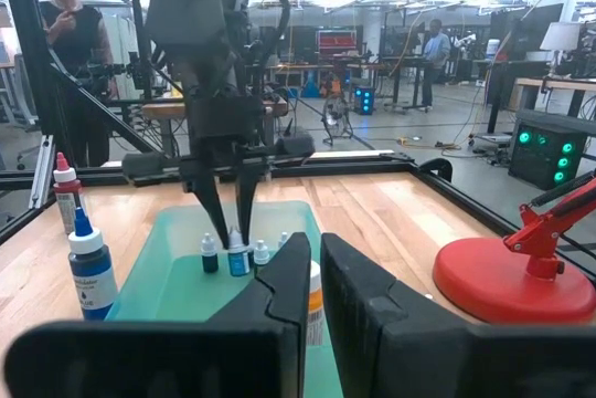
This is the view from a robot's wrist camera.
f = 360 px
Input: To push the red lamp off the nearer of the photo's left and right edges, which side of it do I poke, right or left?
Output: left
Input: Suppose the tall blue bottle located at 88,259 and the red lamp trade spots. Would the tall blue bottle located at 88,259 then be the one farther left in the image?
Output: no
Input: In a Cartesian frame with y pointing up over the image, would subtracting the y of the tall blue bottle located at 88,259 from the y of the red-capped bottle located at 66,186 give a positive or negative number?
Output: positive
